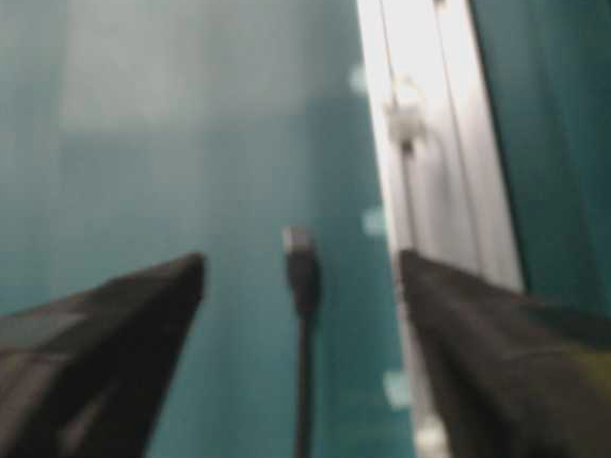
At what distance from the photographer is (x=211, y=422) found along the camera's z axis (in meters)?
0.36

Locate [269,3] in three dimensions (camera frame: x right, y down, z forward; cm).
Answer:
(-2.3, -14.5, 44.9)

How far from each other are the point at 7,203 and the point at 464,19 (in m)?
0.29

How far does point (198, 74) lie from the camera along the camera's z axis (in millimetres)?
436

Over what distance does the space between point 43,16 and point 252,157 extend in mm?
184

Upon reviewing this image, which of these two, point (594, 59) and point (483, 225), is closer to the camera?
point (483, 225)

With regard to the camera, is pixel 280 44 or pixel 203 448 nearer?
pixel 203 448

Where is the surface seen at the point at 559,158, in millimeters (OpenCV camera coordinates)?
(141, -39, 386)

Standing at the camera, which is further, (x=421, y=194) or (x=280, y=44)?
(x=280, y=44)

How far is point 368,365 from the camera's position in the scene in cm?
35.6

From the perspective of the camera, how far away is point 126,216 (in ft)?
1.33

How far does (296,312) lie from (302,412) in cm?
5.2

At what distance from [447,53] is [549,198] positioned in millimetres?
100

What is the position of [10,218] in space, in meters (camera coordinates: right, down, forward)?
(-0.176, -0.006, 0.412)

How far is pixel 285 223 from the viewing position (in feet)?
1.28

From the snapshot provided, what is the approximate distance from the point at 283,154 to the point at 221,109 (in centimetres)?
5.1

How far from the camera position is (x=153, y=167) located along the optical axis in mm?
415

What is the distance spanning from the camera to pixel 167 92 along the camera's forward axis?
0.43 m

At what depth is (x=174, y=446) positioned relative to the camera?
1.161ft

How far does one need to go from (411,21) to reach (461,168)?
9.9 centimetres

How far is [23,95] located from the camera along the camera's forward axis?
0.44 metres
